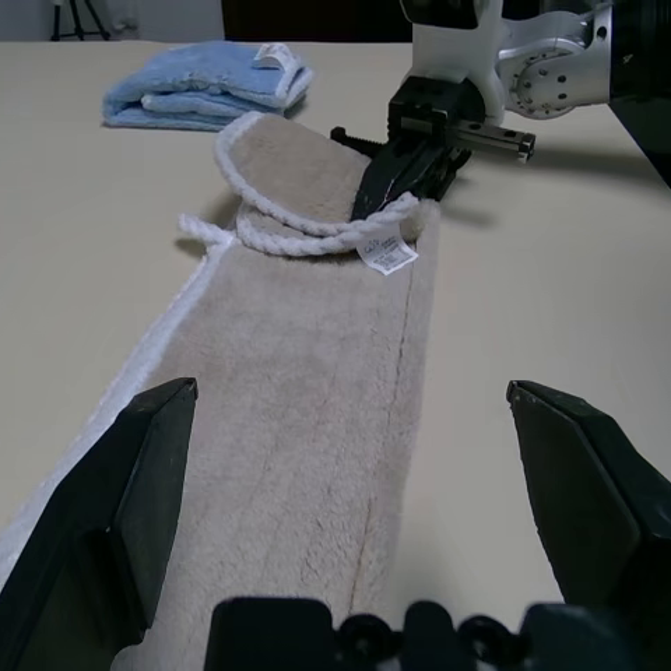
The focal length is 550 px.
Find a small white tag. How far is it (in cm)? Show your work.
Location: (387, 252)
Edges: (376, 235), (398, 269)
Apparent size = √((398 − 376)² + (269 − 235)²) = 40 px
Physical size ≈ 2.2 cm
Distance from the camera = focal length × physical size ÷ apparent size = 550 × 2.2 ÷ 40 = 30.2 cm
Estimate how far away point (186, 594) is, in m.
0.167
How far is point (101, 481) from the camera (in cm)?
8.2
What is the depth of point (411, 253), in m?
0.302
